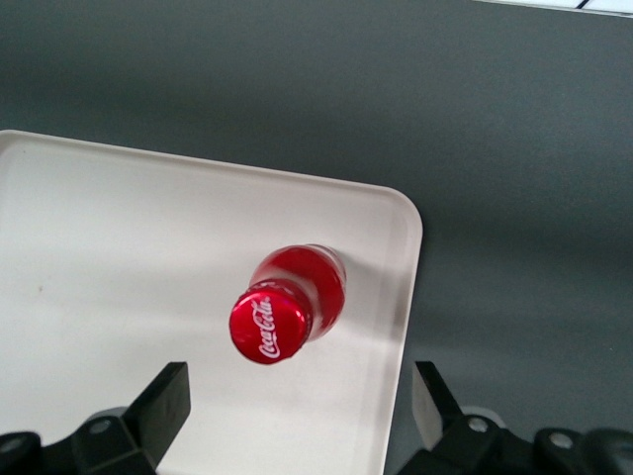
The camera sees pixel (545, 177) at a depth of 30.8cm.
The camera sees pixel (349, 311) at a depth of 31.1cm.
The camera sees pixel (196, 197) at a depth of 31.9cm.
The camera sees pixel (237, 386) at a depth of 31.4cm.
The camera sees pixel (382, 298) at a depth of 31.0cm.
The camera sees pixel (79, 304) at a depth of 32.1cm.
